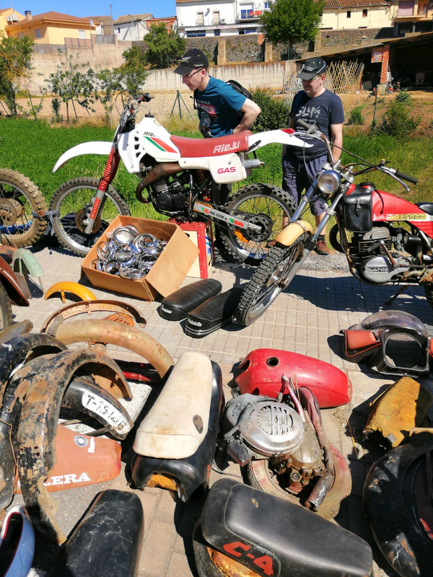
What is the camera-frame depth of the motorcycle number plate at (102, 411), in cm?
264.3
